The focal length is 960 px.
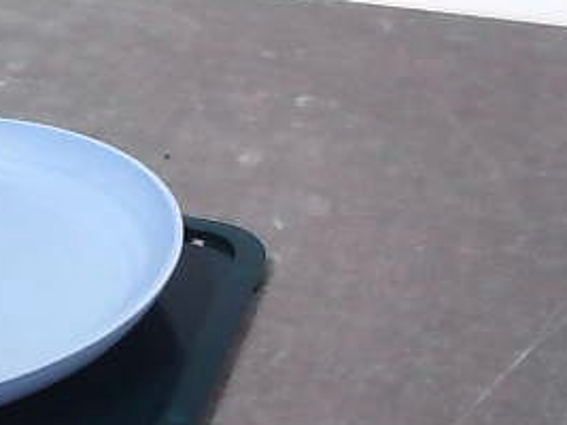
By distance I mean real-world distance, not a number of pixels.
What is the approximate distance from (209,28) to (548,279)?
0.321 meters

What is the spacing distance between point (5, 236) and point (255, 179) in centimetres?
13.2

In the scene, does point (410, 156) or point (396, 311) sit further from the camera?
point (410, 156)

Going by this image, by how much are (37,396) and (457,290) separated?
0.580ft

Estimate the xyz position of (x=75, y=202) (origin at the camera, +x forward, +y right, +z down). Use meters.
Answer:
(0.390, -0.085, -0.004)

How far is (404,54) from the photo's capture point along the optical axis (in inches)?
24.91

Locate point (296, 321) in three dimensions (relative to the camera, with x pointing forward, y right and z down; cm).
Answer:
(36.1, 0.5, 4.1)

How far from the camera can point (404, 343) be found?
13.99 inches

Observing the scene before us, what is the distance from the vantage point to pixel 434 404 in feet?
1.073

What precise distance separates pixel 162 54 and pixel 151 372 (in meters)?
0.317

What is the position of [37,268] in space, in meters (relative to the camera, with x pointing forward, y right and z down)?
(0.355, -0.093, 0.021)

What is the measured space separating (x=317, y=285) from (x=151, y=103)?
0.189 m

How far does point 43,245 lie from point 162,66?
0.755 ft

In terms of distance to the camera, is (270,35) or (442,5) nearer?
(270,35)

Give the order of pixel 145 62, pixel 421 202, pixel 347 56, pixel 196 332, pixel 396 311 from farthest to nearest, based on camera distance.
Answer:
pixel 347 56, pixel 145 62, pixel 421 202, pixel 396 311, pixel 196 332

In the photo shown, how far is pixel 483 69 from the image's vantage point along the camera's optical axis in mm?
621

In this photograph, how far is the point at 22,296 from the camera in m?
0.340

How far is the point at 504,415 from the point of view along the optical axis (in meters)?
0.325

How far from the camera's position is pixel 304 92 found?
55.9 centimetres

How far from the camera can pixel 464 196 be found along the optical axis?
46.3 cm

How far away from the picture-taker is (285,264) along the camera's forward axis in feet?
1.297

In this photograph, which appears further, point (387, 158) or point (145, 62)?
point (145, 62)

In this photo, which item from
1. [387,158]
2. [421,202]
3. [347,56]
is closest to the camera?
[421,202]
